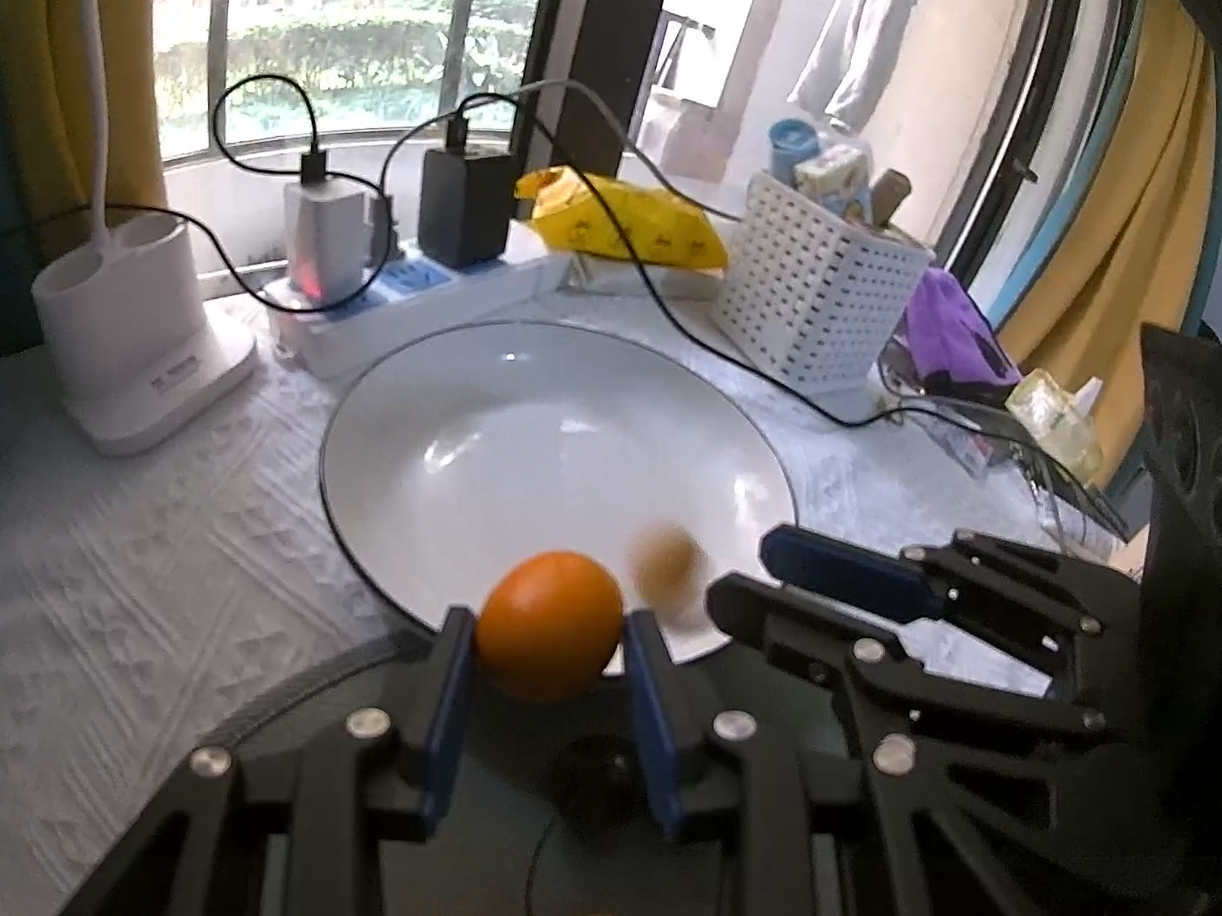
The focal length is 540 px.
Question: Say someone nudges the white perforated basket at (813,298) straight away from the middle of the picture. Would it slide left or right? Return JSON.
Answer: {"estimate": "right"}

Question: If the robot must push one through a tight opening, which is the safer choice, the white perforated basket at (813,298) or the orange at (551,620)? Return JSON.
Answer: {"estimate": "the orange"}

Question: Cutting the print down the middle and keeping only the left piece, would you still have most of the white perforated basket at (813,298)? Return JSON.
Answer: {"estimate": "no"}

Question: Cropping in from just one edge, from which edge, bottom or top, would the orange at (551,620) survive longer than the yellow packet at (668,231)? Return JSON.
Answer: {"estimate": "top"}

